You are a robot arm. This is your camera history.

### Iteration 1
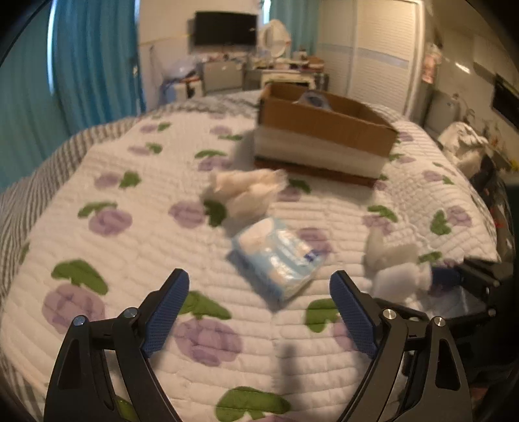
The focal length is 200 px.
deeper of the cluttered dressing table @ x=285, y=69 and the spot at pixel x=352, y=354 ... the cluttered dressing table @ x=285, y=69
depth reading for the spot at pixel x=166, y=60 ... 52.3 in
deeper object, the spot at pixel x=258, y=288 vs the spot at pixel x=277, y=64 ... the spot at pixel x=277, y=64
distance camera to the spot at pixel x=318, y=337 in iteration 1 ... 5.2 in

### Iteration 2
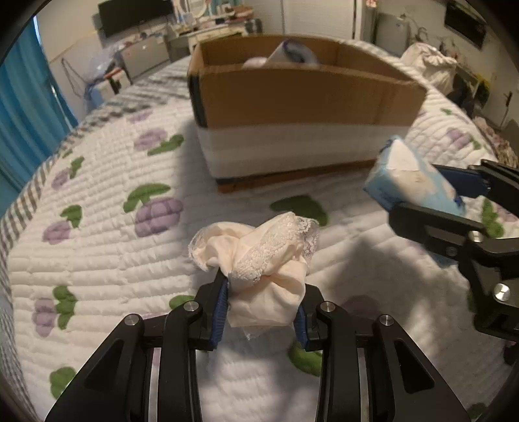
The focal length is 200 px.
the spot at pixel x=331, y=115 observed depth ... 4.7 in
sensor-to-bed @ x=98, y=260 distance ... 5.3 in
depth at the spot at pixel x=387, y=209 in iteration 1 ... 9.6 in
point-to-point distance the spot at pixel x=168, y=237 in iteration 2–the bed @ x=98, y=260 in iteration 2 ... 3.0 in
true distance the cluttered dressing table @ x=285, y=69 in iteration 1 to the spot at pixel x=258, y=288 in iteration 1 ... 91.0 in
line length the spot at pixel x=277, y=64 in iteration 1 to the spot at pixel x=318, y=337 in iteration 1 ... 93.8 in
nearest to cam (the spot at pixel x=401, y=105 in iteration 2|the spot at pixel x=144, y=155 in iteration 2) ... the spot at pixel x=401, y=105 in iteration 2
